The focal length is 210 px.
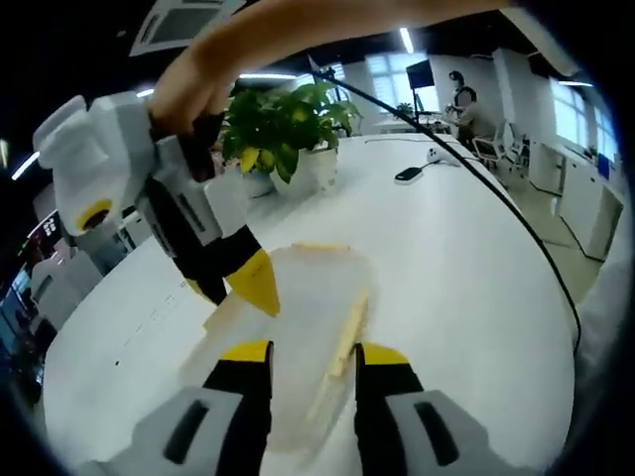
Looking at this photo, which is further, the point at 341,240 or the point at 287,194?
the point at 287,194

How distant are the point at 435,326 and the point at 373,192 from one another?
35.8cm

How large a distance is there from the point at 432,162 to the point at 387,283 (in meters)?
0.576

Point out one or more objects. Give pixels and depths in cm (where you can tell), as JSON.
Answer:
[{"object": "potted plant", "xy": [288, 124], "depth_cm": 39.6}, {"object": "yellow latch", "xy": [349, 333]}, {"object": "clear plastic food container", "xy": [293, 337]}, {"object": "white table", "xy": [466, 288], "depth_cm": 19.2}]

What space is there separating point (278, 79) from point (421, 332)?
20.714ft

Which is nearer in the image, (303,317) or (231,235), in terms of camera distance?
(231,235)

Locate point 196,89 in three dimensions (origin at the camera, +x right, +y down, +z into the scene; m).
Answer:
(-0.067, -0.088, 0.079)

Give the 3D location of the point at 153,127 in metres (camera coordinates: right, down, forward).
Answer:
(-0.091, -0.067, 0.077)

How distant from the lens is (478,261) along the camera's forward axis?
0.215 meters

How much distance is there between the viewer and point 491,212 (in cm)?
28.9

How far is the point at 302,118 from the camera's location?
388 millimetres

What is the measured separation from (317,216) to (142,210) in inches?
13.27

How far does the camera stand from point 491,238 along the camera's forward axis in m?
0.239

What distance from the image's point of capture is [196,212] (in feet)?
0.316

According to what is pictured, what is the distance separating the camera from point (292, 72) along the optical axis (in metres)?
4.122

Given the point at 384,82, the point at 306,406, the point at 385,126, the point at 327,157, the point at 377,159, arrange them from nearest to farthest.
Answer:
the point at 306,406
the point at 327,157
the point at 377,159
the point at 385,126
the point at 384,82

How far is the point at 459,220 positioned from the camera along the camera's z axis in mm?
297

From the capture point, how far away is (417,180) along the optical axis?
48.1 centimetres
